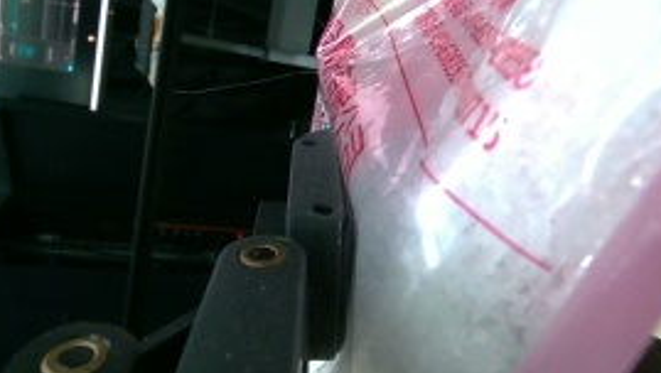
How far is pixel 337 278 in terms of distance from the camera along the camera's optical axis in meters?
0.09

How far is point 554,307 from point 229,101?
5.427 ft

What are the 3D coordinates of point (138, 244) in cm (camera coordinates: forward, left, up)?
(109.7, 39.4, -11.8)

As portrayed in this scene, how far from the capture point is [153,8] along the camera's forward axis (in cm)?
129.8

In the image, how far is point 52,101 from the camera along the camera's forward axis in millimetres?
1496

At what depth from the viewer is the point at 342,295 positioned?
0.294ft

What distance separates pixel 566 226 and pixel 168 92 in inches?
42.81

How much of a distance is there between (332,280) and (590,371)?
0.140 feet

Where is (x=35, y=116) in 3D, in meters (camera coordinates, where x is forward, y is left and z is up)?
(1.529, 0.853, 0.203)

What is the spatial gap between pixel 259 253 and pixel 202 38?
1509 millimetres

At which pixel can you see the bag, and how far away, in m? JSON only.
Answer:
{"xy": [573, 128], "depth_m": 0.060}

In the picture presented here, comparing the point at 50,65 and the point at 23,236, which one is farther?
the point at 23,236

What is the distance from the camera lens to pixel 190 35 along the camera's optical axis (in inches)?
57.62

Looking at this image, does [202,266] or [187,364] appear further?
[202,266]

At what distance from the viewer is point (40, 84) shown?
1.48 meters

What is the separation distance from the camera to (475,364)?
0.210 feet

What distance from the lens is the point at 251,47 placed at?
1533mm

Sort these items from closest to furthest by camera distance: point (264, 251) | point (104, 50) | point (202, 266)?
1. point (264, 251)
2. point (104, 50)
3. point (202, 266)
